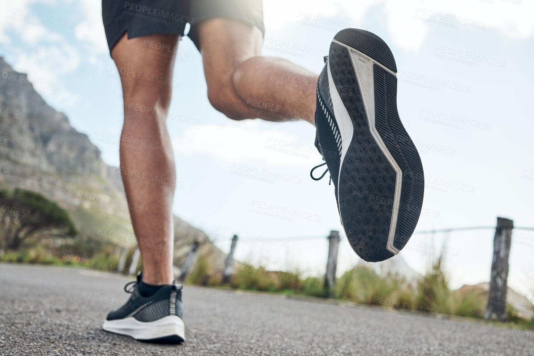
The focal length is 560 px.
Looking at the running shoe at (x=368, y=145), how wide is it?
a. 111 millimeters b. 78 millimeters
a.
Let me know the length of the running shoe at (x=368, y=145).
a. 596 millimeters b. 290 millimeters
b.
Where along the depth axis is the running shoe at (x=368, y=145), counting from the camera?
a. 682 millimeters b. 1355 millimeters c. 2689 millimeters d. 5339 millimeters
a.
